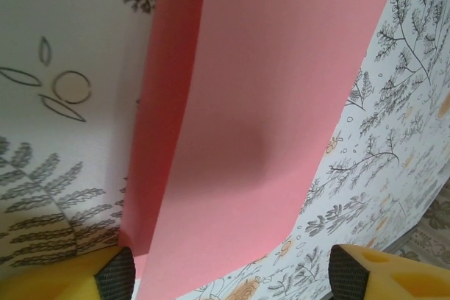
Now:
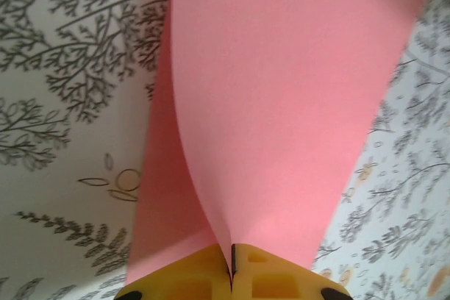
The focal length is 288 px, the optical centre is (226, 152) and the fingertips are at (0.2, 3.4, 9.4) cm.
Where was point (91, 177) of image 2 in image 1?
[13, 68]
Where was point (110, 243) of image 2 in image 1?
[33, 172]
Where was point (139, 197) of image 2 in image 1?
[86, 116]
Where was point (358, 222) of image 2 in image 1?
[311, 195]
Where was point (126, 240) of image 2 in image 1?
[56, 170]
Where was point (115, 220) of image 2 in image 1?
[43, 141]
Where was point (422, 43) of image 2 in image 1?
[414, 22]
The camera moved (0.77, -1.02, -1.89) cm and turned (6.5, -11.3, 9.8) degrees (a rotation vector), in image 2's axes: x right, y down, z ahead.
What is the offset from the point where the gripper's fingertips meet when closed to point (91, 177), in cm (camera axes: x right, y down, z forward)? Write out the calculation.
Same point in image 1: (13, 68)
Lens distortion: small
Corrected for the turn = (13, 68) rotated by (-6.5, 11.3, -9.8) degrees = (87, 138)
Shift in y = 138 - 177 = -39 px
Pixels from centre = 138 - 152 = -14 px
Depth = (focal length * move down - pixels from centre * move ahead) / shift = (288 * (-1.02) - (-14) * (-1.89)) / (-39) = (-293.76 - 26.46) / (-39) = -320.22 / (-39) = 8.2 cm
Right of the camera = (x - centre x) * depth / focal length = (91 - 226) * 8.2 / 288 = -3.8 cm
Down from the camera = (y - centre y) * depth / focal length = (177 - 152) * 8.2 / 288 = 0.7 cm
Offset = (right, down, depth) - fingertips = (-3.8, 0.7, 8.2) - (0.2, 3.4, 9.4) = (-4.0, -2.7, -1.2) cm
Is that point where the fingertips would close? no
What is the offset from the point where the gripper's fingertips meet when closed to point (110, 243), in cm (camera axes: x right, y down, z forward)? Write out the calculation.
Same point in image 1: (33, 172)
Lens distortion: small
Corrected for the turn = (33, 172) rotated by (-6.5, 11.3, -9.8) degrees = (112, 227)
Shift in y = 227 - 243 = -16 px
Pixels from centre = 227 - 152 = 75 px
Depth = (focal length * move down - pixels from centre * move ahead) / shift = (288 * (-1.02) - 75 * (-1.89)) / (-16) = (-293.76 - (-141.75)) / (-16) = -152.01 / (-16) = 9.5 cm
Right of the camera = (x - centre x) * depth / focal length = (110 - 226) * 9.5 / 288 = -3.8 cm
Down from the camera = (y - centre y) * depth / focal length = (243 - 152) * 9.5 / 288 = 3.0 cm
Offset = (right, down, depth) - fingertips = (-3.8, 3.0, 9.5) - (0.2, 3.4, 9.4) = (-4.0, -0.4, 0.1) cm
Is that point where the fingertips would close? maybe
